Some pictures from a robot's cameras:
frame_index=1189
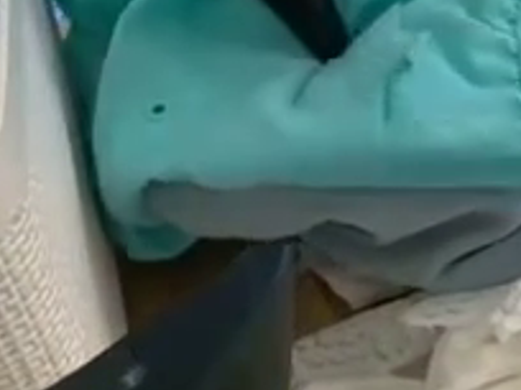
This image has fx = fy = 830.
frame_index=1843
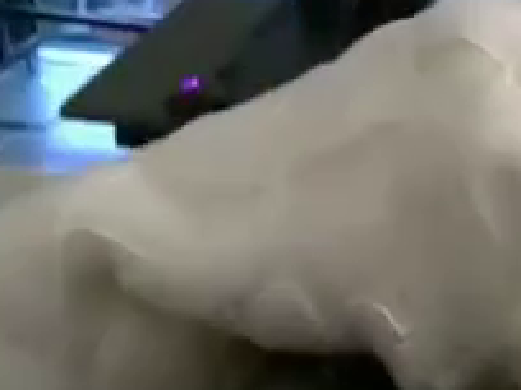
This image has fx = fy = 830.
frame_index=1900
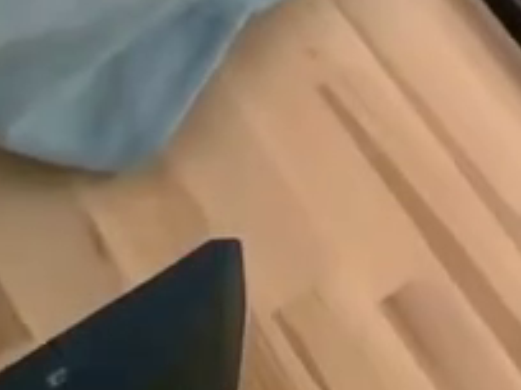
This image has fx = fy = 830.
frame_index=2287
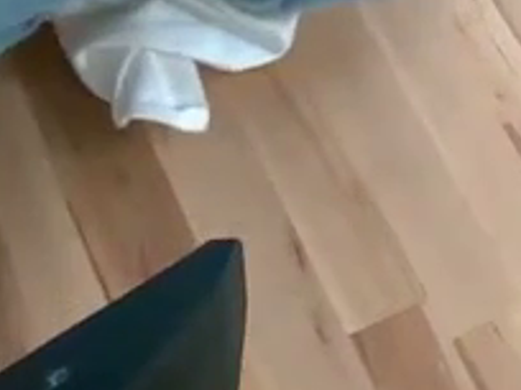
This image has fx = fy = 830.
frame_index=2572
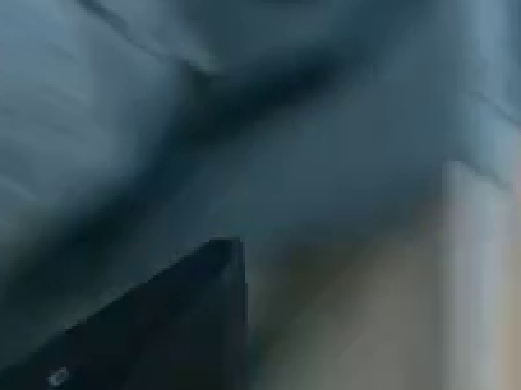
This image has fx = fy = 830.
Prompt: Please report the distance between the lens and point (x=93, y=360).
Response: 76 millimeters

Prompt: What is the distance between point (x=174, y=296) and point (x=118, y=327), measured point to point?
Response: 9 millimeters

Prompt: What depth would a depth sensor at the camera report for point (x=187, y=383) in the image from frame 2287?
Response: 85 millimeters

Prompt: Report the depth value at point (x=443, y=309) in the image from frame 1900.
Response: 400 millimeters

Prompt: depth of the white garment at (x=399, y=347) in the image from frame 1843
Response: 75 millimeters

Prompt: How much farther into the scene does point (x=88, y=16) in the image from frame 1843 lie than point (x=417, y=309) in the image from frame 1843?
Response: 3257 millimeters

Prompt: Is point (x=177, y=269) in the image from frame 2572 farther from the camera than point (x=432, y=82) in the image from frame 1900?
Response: no

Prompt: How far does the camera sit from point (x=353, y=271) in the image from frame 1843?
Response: 77 millimeters

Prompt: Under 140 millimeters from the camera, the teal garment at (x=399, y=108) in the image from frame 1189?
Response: no

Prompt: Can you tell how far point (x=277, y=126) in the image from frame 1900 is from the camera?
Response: 421 millimeters

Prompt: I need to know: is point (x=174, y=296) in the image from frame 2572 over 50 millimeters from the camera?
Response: yes

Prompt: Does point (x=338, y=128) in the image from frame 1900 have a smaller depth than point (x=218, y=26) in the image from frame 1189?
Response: no

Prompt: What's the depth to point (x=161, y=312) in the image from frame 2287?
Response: 86 millimeters

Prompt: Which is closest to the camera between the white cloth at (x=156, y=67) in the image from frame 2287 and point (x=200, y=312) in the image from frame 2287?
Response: point (x=200, y=312) in the image from frame 2287

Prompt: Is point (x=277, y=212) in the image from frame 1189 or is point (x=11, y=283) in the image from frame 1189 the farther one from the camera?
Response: point (x=277, y=212) in the image from frame 1189

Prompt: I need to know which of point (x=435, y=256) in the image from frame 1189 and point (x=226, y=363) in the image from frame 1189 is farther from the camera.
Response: point (x=435, y=256) in the image from frame 1189

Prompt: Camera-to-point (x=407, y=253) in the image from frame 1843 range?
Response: 77 millimeters

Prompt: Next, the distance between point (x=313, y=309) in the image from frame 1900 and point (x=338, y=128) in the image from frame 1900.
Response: 99 millimeters

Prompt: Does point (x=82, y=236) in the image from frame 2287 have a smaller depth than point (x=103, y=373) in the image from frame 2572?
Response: no

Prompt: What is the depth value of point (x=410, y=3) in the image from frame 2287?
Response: 462 millimeters

